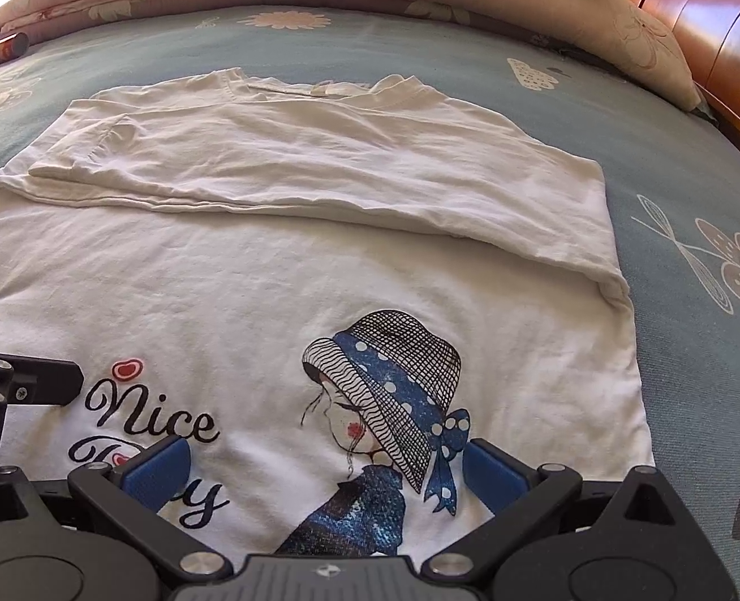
When the spot at (275, 87) and the spot at (366, 137) are compared by camera distance, the farther is the spot at (275, 87).
The camera sees the spot at (351, 163) at a depth of 25.1 cm.
Along the camera's viewing axis, the spot at (274, 61) is 39.9 cm out.
Depth-wise, of the spot at (338, 66) and the spot at (53, 133), the nearer is the spot at (53, 133).
The spot at (540, 451) and the spot at (274, 61) are 43.9 cm apart.
The distance from the camera to the spot at (540, 451) is 14.4 cm.
The straight-line distance between the spot at (53, 133) and the spot at (275, 87) is 20.8 cm.
